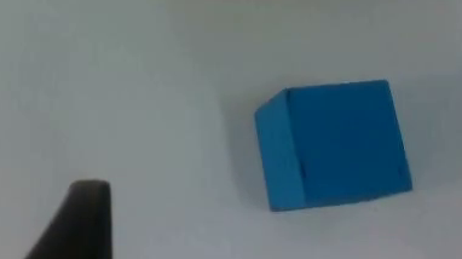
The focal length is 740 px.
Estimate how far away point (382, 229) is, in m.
0.36
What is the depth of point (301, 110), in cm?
32.4
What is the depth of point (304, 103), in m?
0.33
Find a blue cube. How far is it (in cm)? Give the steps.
Pixel: (333, 142)
Edge pixels: (262, 156), (400, 132)
Size in the image = √((400 - 262)² + (156 - 132)²) = 140 px
Actual size ≈ 6.4 cm
Distance from the camera = focal length × actual size / size in the image = 740 × 6.4 / 140 = 33.8 cm
